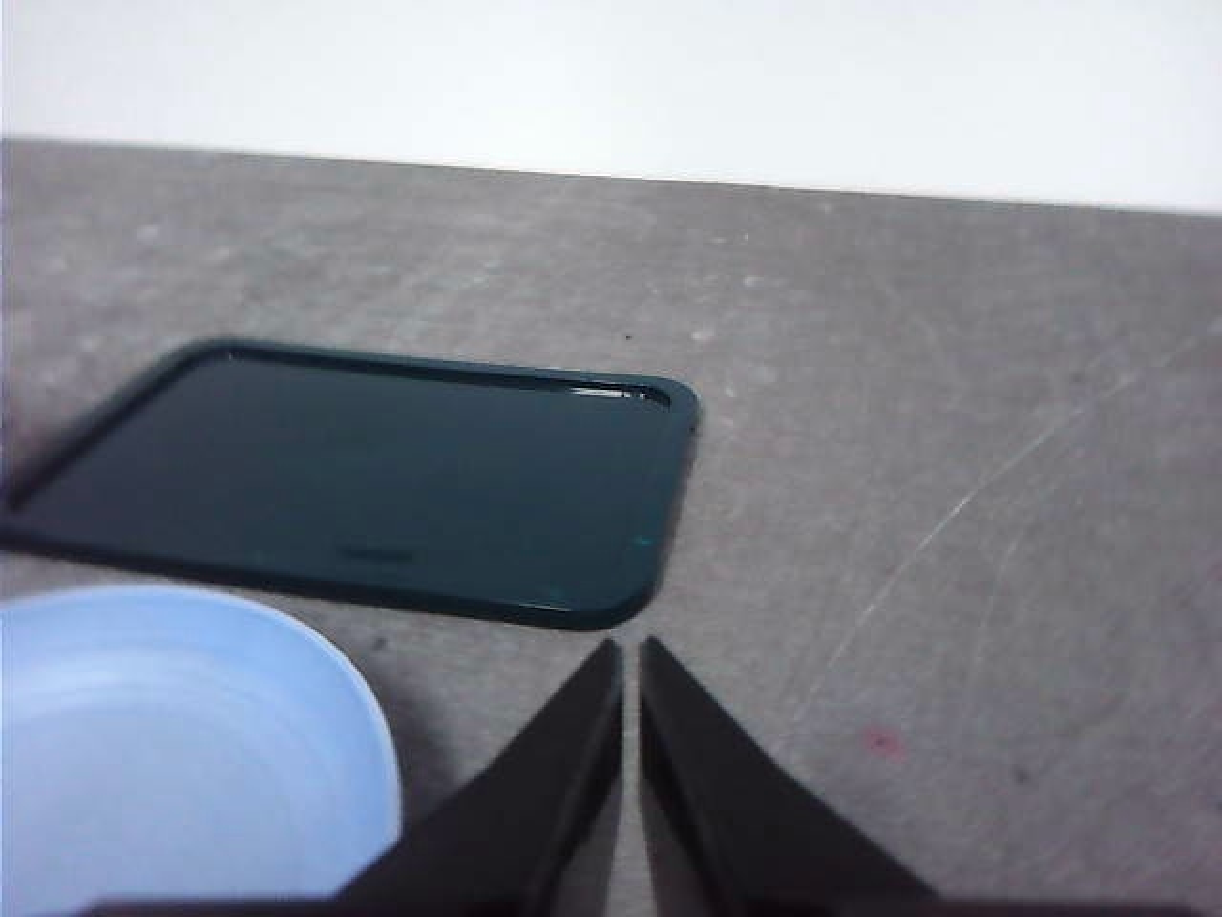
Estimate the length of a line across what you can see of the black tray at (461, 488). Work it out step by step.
True size ≈ 26.2 cm
Edges: (50, 452), (672, 508)
Apparent size = √((672 - 50)² + (508 - 452)²) = 625 px
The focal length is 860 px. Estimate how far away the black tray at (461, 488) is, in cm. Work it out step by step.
Distance from the camera = focal length · true size / apparent size = 860 · 26.2 / 625 = 36.1 cm
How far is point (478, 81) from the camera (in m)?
0.72
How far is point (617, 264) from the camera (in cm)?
56.1
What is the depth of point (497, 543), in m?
0.32
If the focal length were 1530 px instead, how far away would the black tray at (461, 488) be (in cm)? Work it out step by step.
Distance from the camera = focal length · true size / apparent size = 1530 · 26.2 / 625 = 64.1 cm
